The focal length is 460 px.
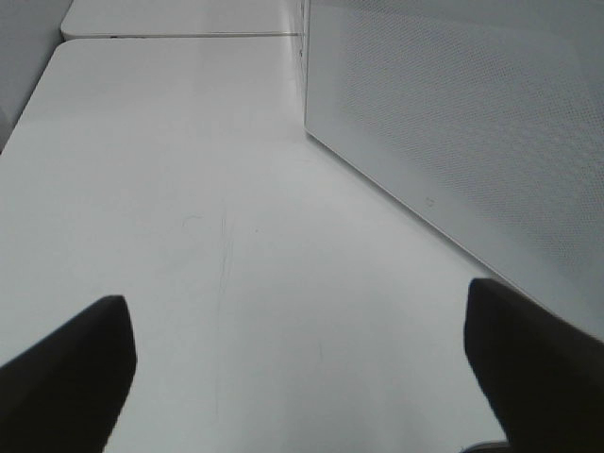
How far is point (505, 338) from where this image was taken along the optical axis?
0.333 ft

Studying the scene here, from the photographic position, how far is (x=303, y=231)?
0.451 metres

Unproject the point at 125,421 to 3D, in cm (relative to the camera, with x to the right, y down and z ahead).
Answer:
(-12.3, 15.3, 33.3)

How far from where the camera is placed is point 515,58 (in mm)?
308

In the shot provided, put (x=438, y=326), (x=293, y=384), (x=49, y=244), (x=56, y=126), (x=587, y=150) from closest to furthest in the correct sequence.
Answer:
(x=587, y=150), (x=293, y=384), (x=438, y=326), (x=49, y=244), (x=56, y=126)

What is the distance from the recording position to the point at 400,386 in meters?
0.353

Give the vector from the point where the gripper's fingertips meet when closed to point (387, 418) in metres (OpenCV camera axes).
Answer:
(0.063, 0.121, 0.217)

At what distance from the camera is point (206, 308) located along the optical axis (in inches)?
15.52

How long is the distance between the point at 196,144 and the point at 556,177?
0.365m

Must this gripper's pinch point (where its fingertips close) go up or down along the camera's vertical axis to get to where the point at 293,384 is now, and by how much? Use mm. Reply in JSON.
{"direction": "down", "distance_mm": 103}

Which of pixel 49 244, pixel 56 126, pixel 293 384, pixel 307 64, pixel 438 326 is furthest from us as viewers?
pixel 56 126

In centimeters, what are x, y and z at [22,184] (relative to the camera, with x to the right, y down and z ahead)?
(-28.8, -2.2, 48.8)

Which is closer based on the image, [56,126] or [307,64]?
[307,64]

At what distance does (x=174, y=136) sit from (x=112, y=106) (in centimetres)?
10.2

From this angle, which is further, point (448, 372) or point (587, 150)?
point (448, 372)

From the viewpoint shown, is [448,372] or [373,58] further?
[373,58]

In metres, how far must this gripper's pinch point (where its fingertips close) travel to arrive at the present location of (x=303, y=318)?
0.276

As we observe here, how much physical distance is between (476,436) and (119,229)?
1.145ft

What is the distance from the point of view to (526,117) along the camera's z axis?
32.2 centimetres

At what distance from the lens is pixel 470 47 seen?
330 mm

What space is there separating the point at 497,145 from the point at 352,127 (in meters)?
0.160

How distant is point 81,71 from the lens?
62.9 cm

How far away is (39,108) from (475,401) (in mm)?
568

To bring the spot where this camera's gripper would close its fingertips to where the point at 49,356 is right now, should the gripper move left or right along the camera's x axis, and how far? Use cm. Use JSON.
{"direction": "left", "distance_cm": 4.7}

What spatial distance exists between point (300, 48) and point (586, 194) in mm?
364

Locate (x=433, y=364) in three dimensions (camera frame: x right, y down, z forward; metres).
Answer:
(0.104, 0.124, 0.365)

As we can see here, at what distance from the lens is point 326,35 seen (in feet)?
1.436
